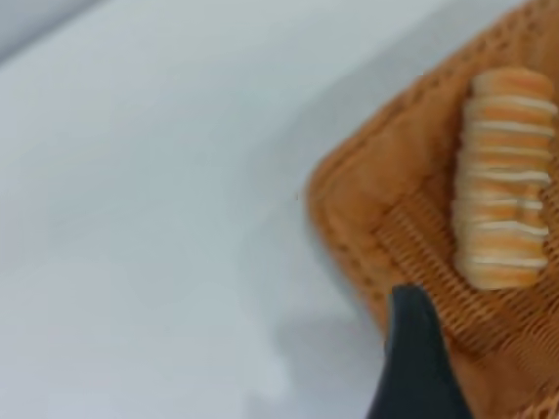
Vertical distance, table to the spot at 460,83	84 mm
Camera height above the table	456 mm
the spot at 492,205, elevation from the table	66 mm
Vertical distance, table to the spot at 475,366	17 mm
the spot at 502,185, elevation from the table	69 mm
